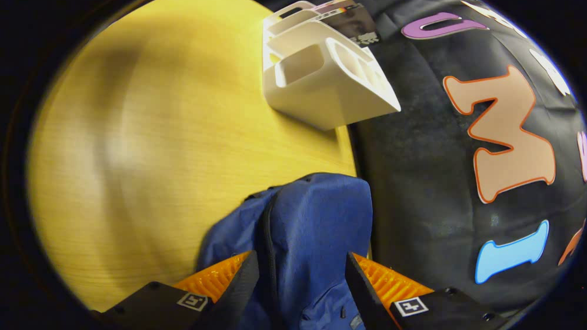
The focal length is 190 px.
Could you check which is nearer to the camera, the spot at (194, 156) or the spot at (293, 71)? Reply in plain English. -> Of the spot at (194, 156) and the spot at (293, 71), the lower depth value goes to the spot at (194, 156).
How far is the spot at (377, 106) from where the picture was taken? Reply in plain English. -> From the viewpoint of this photo, the spot at (377, 106) is 32.5 cm away.
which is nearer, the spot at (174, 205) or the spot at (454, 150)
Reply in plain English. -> Comparing the spot at (174, 205) and the spot at (454, 150), the smaller distance from the camera belongs to the spot at (174, 205).
